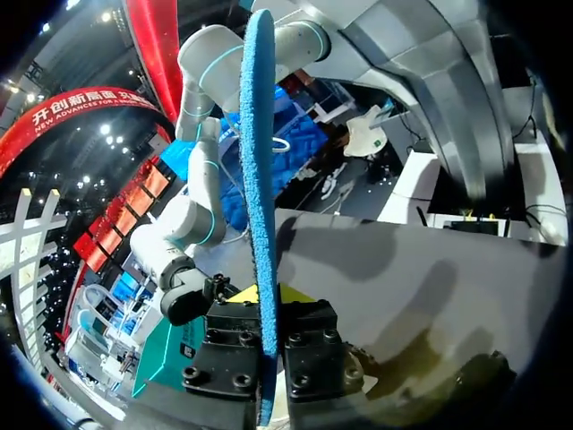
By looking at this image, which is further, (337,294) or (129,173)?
(129,173)

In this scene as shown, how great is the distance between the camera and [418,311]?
191mm

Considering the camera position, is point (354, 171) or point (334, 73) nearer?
point (334, 73)

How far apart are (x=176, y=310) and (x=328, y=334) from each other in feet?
0.848

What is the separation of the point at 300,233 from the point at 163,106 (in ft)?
19.594

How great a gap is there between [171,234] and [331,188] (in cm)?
236.0

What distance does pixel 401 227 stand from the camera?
1.079 ft

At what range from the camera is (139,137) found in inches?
181.44

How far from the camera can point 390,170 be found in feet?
5.786

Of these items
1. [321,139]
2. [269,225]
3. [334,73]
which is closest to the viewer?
[269,225]

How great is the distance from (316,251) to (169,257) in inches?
14.19

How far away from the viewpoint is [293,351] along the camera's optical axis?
6.1 cm

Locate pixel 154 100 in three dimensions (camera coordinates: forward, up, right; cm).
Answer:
(382.7, 326.3, -360.8)

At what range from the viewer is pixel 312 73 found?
1.350ft

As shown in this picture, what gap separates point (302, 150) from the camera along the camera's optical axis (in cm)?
260.2

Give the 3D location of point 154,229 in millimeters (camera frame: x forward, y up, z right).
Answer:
(375, -36, -294)

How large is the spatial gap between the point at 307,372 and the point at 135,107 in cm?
576.0

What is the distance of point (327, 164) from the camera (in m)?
3.289

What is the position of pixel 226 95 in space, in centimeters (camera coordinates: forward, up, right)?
(27.0, 20.4, -9.2)

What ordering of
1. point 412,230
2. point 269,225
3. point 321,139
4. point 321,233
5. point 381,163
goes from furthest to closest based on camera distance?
point 321,139
point 381,163
point 321,233
point 412,230
point 269,225

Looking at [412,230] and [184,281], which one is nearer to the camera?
[184,281]

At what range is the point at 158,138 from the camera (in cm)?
519.3

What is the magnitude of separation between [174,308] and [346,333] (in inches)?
10.90
